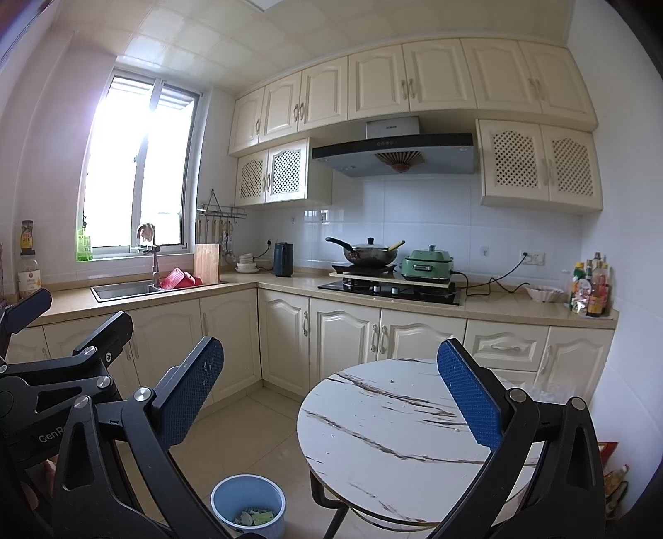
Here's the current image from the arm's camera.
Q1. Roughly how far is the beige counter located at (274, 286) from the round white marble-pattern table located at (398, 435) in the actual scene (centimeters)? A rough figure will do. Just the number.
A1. 121

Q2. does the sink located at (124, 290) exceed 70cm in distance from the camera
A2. yes

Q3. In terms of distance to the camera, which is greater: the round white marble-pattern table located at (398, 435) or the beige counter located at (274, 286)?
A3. beige counter

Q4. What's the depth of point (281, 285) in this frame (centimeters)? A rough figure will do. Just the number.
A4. 148

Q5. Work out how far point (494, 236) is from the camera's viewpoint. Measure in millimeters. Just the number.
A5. 1358

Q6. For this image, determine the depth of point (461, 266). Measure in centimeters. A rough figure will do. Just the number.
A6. 148

